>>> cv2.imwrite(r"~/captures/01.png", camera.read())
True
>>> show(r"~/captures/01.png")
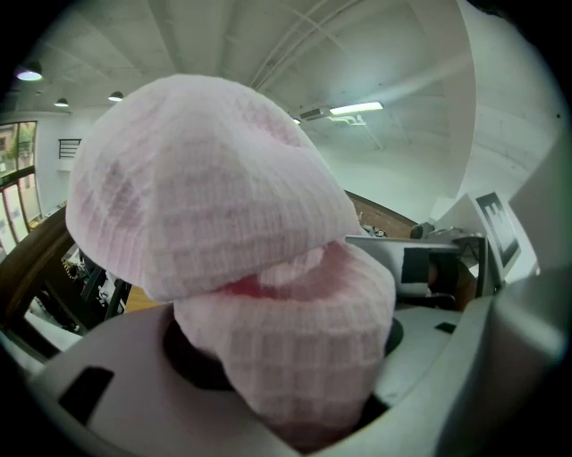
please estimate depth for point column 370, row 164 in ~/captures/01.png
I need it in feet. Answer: 9.1
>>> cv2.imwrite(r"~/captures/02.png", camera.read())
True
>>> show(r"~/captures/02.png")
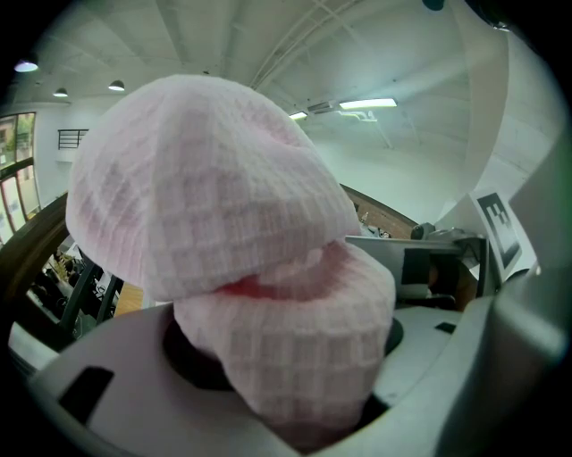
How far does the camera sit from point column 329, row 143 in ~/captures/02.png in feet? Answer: 12.1
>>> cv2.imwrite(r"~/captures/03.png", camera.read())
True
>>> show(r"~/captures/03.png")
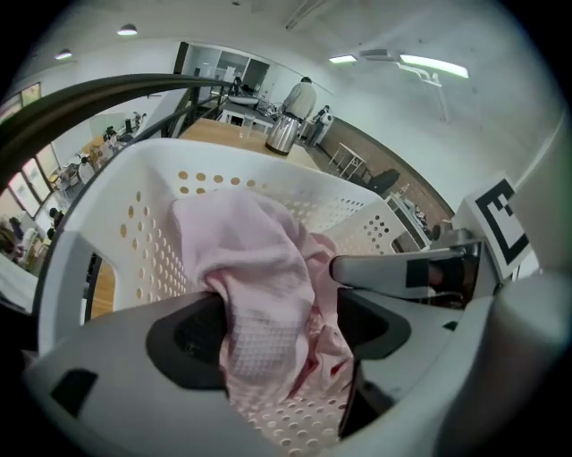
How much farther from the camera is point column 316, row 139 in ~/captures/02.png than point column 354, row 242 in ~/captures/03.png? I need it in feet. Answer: 12.6
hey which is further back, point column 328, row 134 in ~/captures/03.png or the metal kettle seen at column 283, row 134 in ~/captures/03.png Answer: point column 328, row 134 in ~/captures/03.png
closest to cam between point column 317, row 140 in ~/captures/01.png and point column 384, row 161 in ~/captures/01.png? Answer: point column 384, row 161 in ~/captures/01.png
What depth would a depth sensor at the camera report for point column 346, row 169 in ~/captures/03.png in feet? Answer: 10.7
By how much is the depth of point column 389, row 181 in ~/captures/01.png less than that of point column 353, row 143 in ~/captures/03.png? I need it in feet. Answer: 2.2
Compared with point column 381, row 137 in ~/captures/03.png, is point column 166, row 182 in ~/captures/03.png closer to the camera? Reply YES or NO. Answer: YES
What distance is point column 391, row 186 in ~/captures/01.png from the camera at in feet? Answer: 8.0
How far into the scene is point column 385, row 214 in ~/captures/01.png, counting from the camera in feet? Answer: 8.3
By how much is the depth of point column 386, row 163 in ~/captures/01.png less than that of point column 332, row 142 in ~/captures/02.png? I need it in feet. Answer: 3.7
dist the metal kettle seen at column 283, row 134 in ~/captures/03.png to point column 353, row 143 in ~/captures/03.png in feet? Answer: 12.0
